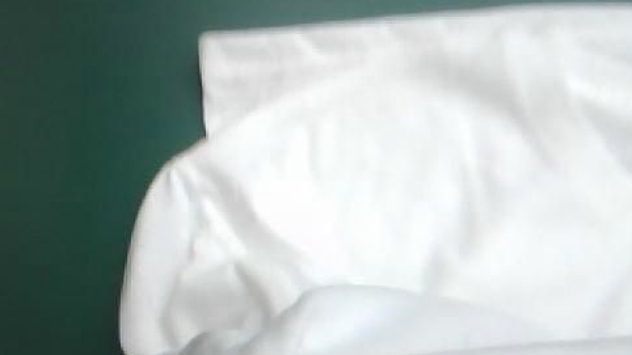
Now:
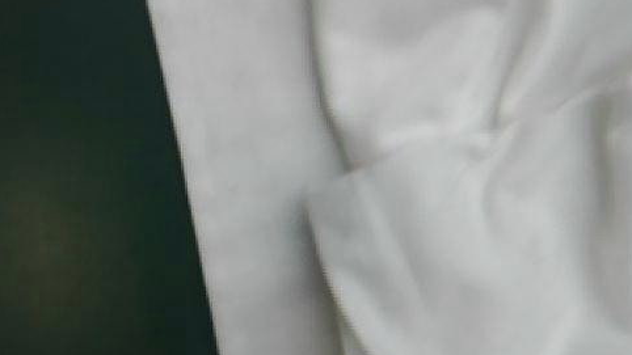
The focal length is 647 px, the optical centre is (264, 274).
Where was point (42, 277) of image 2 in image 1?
out of view
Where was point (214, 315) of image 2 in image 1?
out of view
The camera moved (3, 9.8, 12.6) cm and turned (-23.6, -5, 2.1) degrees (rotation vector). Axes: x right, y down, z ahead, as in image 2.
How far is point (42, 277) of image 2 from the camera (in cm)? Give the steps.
In image 1: out of view, so can't triangulate
Depth ≈ 20.1 cm
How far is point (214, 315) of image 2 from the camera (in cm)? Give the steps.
In image 1: out of view, so can't triangulate
Depth ≈ 20.0 cm
